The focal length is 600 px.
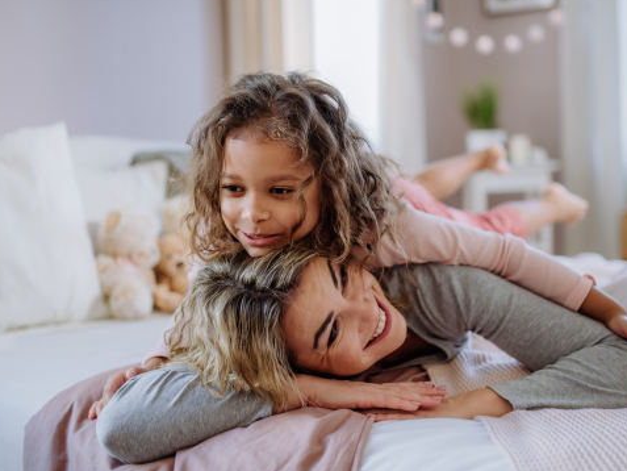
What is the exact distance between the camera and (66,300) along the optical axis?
1437 millimetres

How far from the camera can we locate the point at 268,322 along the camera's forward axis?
2.60 ft

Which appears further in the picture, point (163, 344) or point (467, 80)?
point (467, 80)

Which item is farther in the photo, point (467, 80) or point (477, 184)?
point (467, 80)

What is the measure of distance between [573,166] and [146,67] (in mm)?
2392

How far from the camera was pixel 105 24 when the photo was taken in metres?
2.38

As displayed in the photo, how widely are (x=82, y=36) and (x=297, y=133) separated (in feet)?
5.59

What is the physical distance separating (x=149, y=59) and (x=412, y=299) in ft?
6.48

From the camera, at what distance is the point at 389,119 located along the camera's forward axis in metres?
3.36

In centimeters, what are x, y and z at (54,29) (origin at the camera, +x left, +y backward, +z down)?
(92, -215, -73)

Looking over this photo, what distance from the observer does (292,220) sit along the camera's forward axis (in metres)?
0.94

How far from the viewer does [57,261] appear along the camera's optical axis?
143cm

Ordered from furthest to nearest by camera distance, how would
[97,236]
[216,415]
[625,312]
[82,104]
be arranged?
[82,104]
[97,236]
[625,312]
[216,415]

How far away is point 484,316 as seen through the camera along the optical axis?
1003 mm

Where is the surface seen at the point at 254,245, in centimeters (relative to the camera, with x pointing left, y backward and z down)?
(9, -95, 2)

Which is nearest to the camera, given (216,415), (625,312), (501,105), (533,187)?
(216,415)

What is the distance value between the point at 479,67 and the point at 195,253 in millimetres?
3303

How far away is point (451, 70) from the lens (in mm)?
4002

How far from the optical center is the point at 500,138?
11.1 feet

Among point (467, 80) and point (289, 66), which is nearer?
point (289, 66)

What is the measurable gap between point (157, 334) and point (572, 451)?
92 centimetres

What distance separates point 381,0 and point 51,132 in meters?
2.26

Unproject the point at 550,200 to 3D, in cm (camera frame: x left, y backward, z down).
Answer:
(-75, -189, -11)
